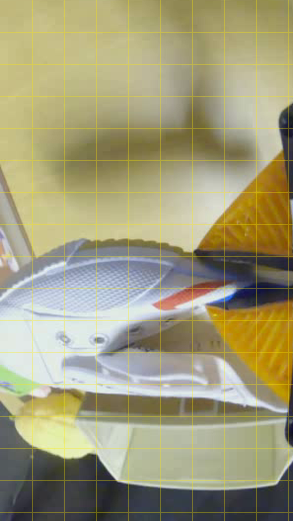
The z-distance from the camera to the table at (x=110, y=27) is 25.1 cm.
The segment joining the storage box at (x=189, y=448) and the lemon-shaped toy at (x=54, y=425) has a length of 29.4 cm.
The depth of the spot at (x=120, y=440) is 41.5 cm.
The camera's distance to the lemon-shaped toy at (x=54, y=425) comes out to 52.6 cm.
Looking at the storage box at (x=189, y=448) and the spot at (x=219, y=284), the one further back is the storage box at (x=189, y=448).
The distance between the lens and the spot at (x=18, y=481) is 79.2 cm.
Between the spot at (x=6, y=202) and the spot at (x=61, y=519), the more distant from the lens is the spot at (x=61, y=519).
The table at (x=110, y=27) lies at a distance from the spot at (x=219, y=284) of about 26.8 cm.
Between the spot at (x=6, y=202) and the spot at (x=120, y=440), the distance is 36.9 cm.
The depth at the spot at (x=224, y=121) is 29.8 cm.
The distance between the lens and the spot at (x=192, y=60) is 26.9 cm.
